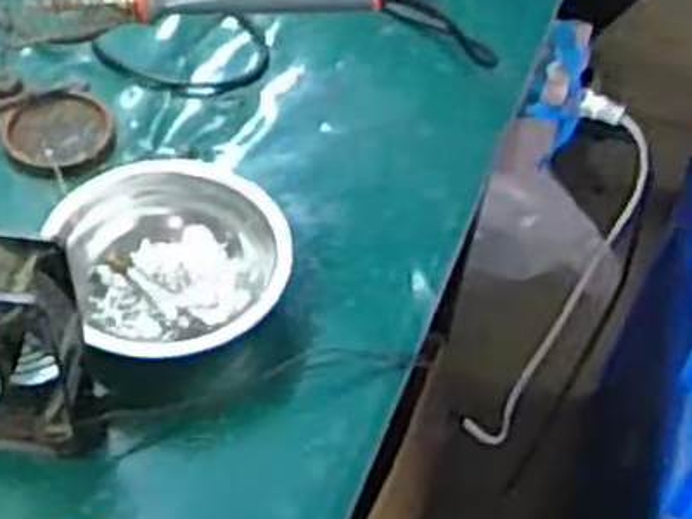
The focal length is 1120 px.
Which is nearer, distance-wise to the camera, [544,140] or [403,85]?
[403,85]

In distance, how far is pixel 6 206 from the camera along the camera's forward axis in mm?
626

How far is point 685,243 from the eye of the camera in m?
1.07

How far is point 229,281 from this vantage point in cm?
60.3

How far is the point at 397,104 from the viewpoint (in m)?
0.70

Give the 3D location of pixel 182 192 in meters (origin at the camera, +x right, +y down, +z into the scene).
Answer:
(-0.087, -0.036, 0.596)

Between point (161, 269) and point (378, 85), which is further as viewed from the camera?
point (378, 85)

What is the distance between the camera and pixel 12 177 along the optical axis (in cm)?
64.4

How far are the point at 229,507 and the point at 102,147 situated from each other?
0.25 metres

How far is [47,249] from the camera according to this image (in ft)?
1.56

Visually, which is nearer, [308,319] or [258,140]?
[308,319]

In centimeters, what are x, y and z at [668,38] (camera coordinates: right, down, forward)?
(45.1, -31.3, 167.4)

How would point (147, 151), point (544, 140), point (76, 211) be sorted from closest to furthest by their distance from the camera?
point (76, 211) < point (147, 151) < point (544, 140)

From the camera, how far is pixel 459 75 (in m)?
0.72

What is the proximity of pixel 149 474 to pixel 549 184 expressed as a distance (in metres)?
0.81

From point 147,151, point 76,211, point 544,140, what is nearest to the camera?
point 76,211

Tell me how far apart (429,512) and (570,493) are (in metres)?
0.23

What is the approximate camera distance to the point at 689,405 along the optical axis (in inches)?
35.60

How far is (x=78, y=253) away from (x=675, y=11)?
1287mm

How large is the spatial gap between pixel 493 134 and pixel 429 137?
42 mm

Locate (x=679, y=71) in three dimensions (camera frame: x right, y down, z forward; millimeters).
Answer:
(455, -260, 1638)

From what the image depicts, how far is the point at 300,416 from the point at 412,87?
250mm

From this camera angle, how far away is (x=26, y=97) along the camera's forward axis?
2.245 feet
